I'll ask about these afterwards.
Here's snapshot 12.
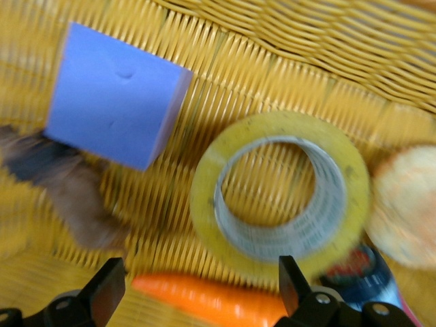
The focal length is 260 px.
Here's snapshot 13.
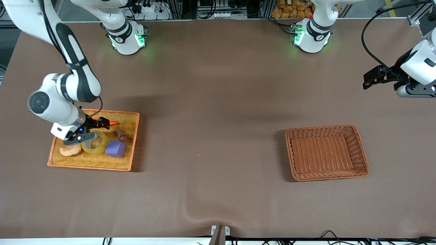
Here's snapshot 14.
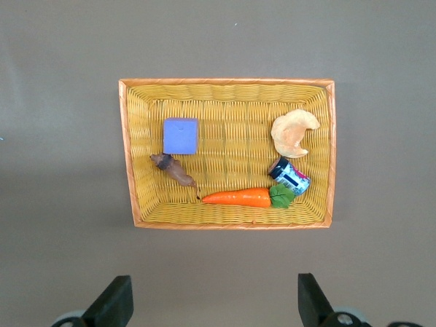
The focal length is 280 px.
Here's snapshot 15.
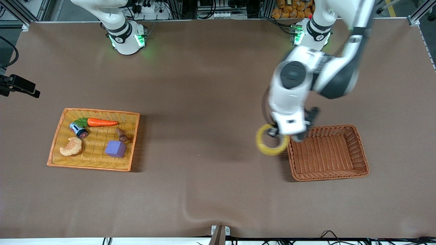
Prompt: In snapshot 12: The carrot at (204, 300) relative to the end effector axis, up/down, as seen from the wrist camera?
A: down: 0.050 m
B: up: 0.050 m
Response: A

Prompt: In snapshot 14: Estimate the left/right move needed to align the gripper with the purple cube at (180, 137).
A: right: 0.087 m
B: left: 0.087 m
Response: B

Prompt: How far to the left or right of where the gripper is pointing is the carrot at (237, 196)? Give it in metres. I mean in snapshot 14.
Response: right: 0.019 m

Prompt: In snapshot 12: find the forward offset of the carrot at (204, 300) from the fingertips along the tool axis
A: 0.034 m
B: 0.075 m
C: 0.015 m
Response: A

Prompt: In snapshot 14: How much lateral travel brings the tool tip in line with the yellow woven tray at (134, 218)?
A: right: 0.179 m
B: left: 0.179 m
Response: B

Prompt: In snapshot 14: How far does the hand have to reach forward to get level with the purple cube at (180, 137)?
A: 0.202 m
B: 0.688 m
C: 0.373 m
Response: C

